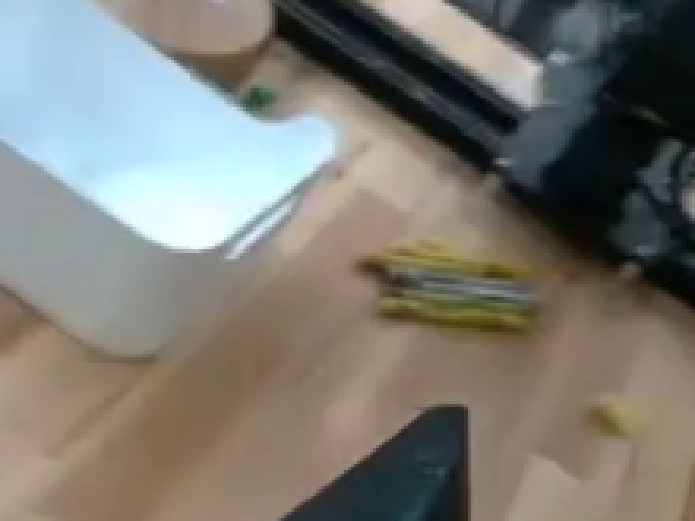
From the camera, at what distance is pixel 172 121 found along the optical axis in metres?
0.544

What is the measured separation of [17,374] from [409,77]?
362mm

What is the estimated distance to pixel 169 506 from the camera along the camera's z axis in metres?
0.435

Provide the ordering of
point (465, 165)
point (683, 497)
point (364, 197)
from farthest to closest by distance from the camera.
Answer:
1. point (465, 165)
2. point (364, 197)
3. point (683, 497)

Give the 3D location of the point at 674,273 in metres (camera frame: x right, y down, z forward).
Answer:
(0.223, 0.009, 0.674)

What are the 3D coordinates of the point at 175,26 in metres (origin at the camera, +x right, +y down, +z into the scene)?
(-0.095, -0.134, 0.620)

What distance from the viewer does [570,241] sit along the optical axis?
680 mm

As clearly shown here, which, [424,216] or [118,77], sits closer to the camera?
[118,77]

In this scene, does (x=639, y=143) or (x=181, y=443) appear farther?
(x=639, y=143)

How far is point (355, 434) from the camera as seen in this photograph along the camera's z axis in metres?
0.497

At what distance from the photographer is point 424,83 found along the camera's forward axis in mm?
721

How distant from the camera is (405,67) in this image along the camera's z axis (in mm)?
729

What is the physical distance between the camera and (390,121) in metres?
0.699

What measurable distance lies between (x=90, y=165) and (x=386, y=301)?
166mm

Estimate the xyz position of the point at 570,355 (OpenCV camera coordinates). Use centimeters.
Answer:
(13.2, 5.6, 59.5)

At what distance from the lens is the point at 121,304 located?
45.4cm

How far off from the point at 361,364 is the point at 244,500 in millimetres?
108

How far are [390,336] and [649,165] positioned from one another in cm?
23.4

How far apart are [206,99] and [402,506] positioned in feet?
1.556

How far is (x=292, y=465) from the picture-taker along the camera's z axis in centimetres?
47.0

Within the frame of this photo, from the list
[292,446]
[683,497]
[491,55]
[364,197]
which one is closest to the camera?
[292,446]

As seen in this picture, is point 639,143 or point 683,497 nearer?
point 683,497

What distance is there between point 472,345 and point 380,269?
67 millimetres
